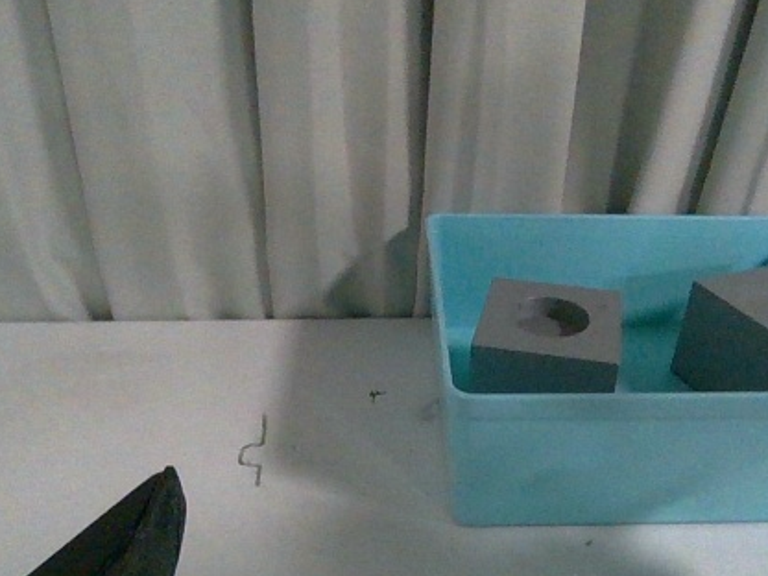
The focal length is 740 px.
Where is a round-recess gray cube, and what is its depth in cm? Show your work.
Location: (551, 338)
Opposite edges: (475, 334), (620, 343)
Size in the image = sqrt((620 - 475)^2 + (343 - 334)^2) = 145 px
Actual size: about 8.6 cm
Depth = focal length * actual size / size in the image = 740 * 8.6 / 145 = 43.9 cm
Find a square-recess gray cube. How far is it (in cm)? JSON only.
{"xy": [767, 335], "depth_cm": 47.5}
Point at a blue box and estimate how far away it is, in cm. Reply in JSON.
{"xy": [626, 456], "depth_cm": 40.2}
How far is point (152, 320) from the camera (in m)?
0.63
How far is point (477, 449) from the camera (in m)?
0.40
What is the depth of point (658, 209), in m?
0.59
